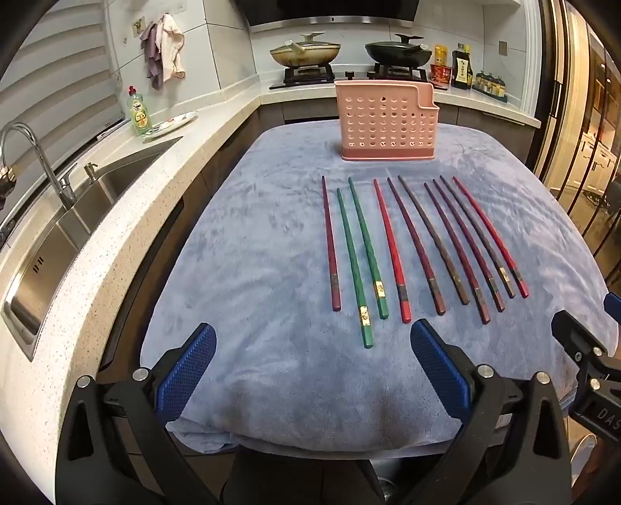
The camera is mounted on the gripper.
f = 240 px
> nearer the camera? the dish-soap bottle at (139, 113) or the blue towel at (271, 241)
the blue towel
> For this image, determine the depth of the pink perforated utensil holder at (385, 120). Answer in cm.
34.8 cm
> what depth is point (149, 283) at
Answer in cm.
26.4 cm
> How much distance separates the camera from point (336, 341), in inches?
7.8 in
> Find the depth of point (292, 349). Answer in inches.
7.8 in
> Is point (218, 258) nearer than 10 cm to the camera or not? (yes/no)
no
